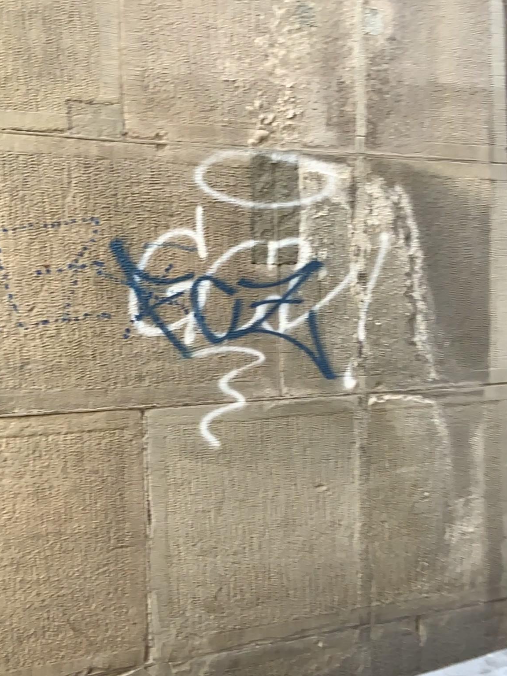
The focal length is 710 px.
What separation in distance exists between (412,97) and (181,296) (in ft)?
3.92

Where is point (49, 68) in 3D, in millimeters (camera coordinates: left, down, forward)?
(651, -860, 2258)

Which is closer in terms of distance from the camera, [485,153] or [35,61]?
[35,61]

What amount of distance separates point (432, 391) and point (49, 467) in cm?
148

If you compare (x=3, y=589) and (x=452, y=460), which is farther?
(x=452, y=460)

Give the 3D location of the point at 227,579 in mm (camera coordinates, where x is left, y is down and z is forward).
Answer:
(93, 872, 2518)

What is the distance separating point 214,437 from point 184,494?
0.22 metres

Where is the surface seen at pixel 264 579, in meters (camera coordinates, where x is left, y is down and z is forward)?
(-0.04, 0.89, 2.57)

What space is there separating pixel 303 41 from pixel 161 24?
1.71 feet

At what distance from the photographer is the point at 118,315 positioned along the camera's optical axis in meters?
2.35

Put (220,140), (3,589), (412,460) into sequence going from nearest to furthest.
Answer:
1. (3,589)
2. (220,140)
3. (412,460)

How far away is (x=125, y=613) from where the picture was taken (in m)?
2.39

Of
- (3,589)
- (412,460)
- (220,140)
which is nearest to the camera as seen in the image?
(3,589)

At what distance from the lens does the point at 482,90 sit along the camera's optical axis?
2.84 m

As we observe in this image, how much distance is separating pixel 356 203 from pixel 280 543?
1.30 meters

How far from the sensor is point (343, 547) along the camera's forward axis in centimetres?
268

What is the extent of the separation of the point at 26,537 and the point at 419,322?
163 cm

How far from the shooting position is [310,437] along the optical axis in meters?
2.61

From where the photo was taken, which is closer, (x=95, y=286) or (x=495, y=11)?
(x=95, y=286)

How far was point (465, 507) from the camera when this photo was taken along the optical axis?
287 centimetres

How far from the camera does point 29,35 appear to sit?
223 cm

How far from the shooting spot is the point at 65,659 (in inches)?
91.1

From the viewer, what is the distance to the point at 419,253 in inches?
108
